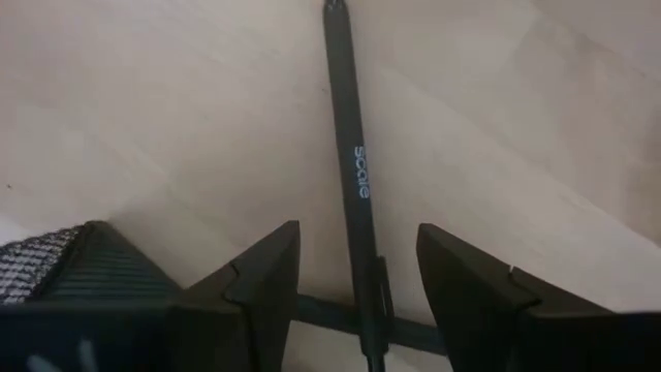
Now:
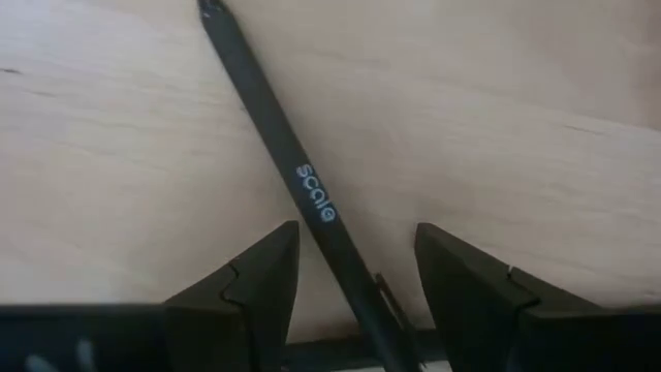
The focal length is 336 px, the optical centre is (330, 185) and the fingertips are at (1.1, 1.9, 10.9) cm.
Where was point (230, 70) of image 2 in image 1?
[330, 58]
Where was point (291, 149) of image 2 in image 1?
[355, 132]
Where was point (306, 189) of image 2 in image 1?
[355, 167]
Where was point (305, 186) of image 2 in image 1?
[355, 165]
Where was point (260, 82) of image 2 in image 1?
[352, 75]
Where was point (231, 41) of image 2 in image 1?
[341, 36]
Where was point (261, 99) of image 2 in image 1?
[348, 88]
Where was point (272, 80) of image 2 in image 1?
[357, 77]
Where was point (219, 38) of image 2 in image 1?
[333, 30]
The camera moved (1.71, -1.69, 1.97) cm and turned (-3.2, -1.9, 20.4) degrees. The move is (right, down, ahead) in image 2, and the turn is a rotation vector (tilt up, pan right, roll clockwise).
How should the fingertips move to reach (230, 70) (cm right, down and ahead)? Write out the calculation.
Match in image 1: (330, 58)
Lens distortion: small
Corrected for the turn = (330, 58) rotated by (3.2, 1.9, -20.4) degrees = (292, 43)
Disparity in x = 292 − 230 = 62 px
Pixels from centre = 292 − 330 = -38 px
Depth = (focal length × move right − pixels from centre × move ahead) ÷ disparity = (336 × 1.71 − (-38) × 1.97) ÷ 62 = (574.56 − (-74.86)) ÷ 62 = 649.42 ÷ 62 = 10.5 cm
Right of the camera = (x − centre x) × depth ÷ focal length = (230 − 330) × 10.5 ÷ 336 = -3.1 cm
Down from the camera = (y − centre y) × depth ÷ focal length = (70 − 185) × 10.5 ÷ 336 = -3.6 cm
From the fingertips = (right, down, depth) − fingertips = (-3.1, -3.6, 10.5) − (1.1, 1.9, 10.9) = (-4.2, -5.5, -0.4) cm
Between the fingers? no
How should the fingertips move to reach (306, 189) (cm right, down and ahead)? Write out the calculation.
Match in image 1: (355, 167)
Lens distortion: small
Corrected for the turn = (355, 167) rotated by (3.2, 1.9, -20.4) degrees = (355, 139)
Disparity in y = 139 − 189 = -50 px
Pixels from centre = 139 − 185 = -46 px
Depth = (focal length × move down − pixels from centre × move ahead) ÷ disparity = (336 × (-1.69) − (-46) × 1.97) ÷ (-50) = (-567.84 − (-90.62)) ÷ (-50) = -477.22 ÷ (-50) = 9.5 cm
Right of the camera = (x − centre x) × depth ÷ focal length = (306 − 330) × 9.5 ÷ 336 = -0.7 cm
Down from the camera = (y − centre y) × depth ÷ focal length = (189 − 185) × 9.5 ÷ 336 = 0.1 cm
From the fingertips = (right, down, depth) − fingertips = (-0.7, 0.1, 9.5) − (1.1, 1.9, 10.9) = (-1.8, -1.8, -1.4) cm
Between the fingers? no
